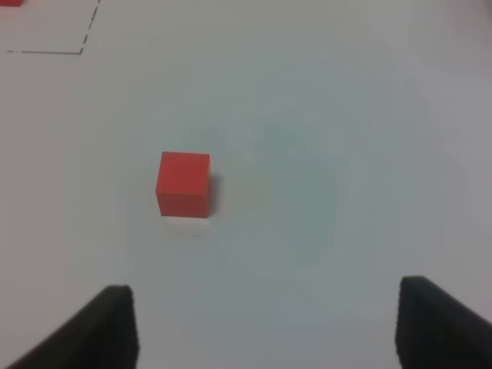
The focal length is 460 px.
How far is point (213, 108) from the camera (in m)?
0.474
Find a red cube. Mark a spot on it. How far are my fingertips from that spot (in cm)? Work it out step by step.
Where the fingertips would meet: at (262, 306), depth ≈ 12.0 cm
Red cube: at (184, 184), depth ≈ 37.6 cm
Forward = object depth − fingertip depth = 37.6 − 12.0 = 25.6 cm
Right of the fingertips ≈ -5.4 cm
Down from the fingertips ≈ -3.3 cm
Total distance = √(forward² + right² + down²) = √(25.6² + (-5.4)² + (-3.3)²) = 26.4 cm
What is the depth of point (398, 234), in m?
0.391
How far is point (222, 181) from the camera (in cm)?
42.1
